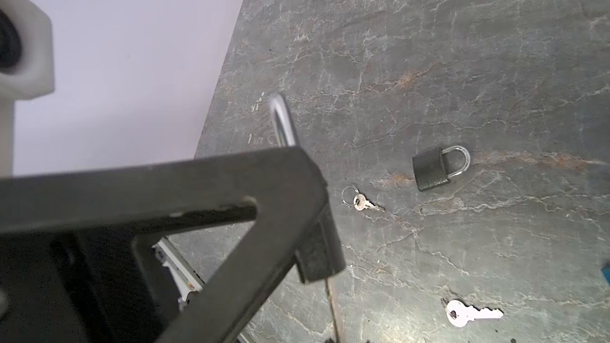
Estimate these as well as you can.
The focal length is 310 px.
After turning this image 90 degrees to the right, is the key at (461, 313) in the bottom or top half? Answer: bottom
Which way should the grey padlock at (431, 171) slide to reach the farther side edge of the photo, left or right? Answer: left
Which edge of the photo, right or left, is the grey padlock nearer to? Answer: right
